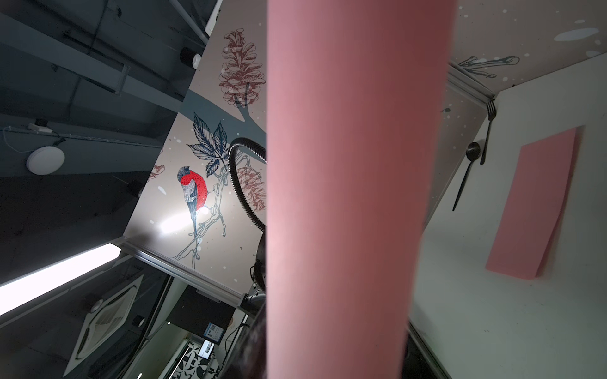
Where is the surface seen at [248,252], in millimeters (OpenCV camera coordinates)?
(-212, 228, 798)

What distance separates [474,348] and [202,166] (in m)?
0.865

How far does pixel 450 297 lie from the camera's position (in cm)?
51.4

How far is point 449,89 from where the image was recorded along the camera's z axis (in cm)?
75.3

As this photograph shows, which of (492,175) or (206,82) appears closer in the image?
(492,175)

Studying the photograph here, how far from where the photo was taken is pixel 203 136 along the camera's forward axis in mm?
759

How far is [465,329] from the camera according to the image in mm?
450

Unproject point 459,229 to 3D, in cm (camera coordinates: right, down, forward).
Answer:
(42.3, 10.8, 58.3)

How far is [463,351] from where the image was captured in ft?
1.423

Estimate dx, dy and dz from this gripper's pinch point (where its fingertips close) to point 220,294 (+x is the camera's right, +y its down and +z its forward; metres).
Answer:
(-0.309, 0.318, 0.685)

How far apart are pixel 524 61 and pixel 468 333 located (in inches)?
26.58

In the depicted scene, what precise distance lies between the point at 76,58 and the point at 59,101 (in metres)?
0.777

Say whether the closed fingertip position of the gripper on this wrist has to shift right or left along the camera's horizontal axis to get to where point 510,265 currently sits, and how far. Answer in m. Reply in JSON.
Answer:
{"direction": "right", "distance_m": 0.411}

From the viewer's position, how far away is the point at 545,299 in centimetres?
35.4

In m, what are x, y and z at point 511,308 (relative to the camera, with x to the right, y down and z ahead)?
(0.382, 0.209, 0.392)

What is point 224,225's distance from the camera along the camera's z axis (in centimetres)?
78.8

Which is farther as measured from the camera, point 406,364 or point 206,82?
point 206,82

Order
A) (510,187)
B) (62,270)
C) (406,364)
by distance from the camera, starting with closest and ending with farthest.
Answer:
(406,364), (510,187), (62,270)

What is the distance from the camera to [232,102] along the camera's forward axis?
2.453 ft

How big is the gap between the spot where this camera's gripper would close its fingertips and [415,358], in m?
0.044

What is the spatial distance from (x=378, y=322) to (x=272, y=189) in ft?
0.166

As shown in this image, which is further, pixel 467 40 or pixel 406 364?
pixel 467 40

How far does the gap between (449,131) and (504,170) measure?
273 millimetres

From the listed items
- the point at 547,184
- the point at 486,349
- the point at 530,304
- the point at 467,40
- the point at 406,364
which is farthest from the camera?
the point at 467,40

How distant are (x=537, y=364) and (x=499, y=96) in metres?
0.676

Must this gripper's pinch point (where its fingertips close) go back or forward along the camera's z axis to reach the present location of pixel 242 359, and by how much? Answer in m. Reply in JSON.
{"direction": "back", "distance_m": 0.021}

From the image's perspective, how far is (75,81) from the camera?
2.124m
